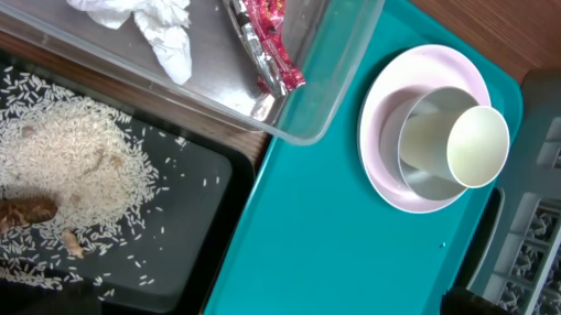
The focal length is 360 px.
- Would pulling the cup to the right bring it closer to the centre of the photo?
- No.
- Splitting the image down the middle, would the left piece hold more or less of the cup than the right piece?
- Less.
